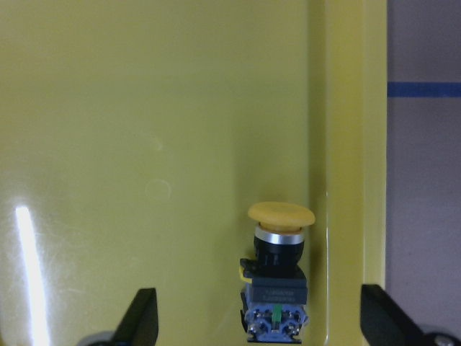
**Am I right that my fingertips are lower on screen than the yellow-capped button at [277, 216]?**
yes

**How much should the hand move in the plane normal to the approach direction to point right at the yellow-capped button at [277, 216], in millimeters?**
13 millimeters to the right; 30 millimeters up

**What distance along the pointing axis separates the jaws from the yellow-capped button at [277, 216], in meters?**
0.030 meters

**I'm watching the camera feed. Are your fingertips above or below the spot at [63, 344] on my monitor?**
above

